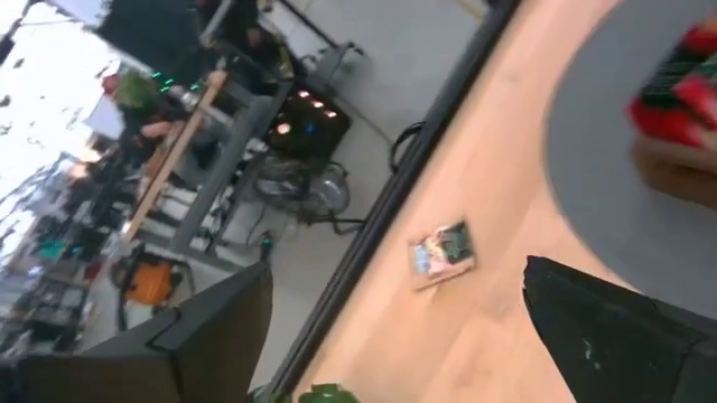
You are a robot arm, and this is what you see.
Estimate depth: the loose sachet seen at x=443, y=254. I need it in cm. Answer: 38.6 centimetres
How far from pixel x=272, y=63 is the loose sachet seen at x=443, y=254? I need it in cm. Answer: 261.0 centimetres
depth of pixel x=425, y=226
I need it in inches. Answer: 16.7 inches
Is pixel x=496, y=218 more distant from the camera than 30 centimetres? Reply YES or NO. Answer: YES
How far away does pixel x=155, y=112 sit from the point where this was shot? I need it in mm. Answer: 2367 millimetres
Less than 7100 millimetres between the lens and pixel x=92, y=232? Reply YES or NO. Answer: YES
